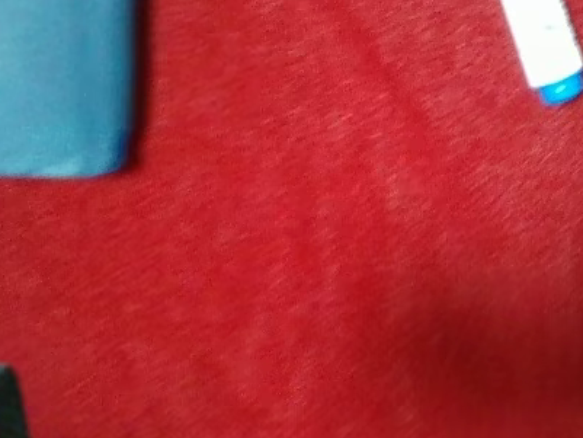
please estimate depth for point (244, 267)
I need it in inches. Answer: 10.8
How far from the camera would you say point (313, 140) is in inches? Answer: 10.6
Find the depth of point (135, 307). I need it in inches. Answer: 10.8
Tell me the distance between point (135, 307) and point (133, 3). I need it in inches. Answer: 3.5
Say the depth of point (32, 313). I need it in inches. Answer: 10.7
depth of point (147, 173)
I need it in inches. Answer: 10.6
